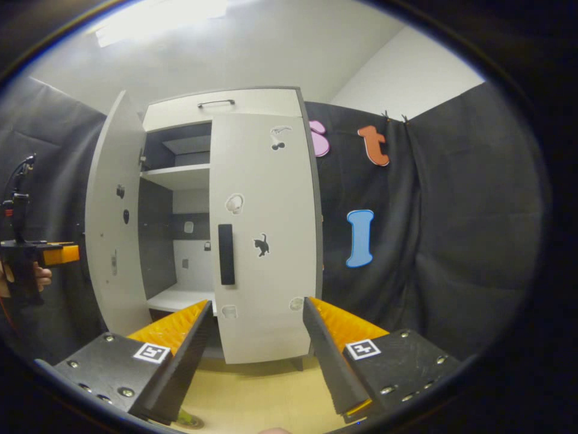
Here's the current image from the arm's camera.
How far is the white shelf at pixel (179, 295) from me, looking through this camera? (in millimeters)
Approximately 543 millimeters
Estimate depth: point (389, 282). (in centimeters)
Approximately 95.6 centimeters
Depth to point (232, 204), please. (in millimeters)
Approximately 432 millimeters
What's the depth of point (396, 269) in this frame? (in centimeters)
Approximately 96.7 centimeters
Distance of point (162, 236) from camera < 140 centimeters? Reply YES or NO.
YES
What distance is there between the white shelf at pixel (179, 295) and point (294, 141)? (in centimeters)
Approximately 66.9 centimeters
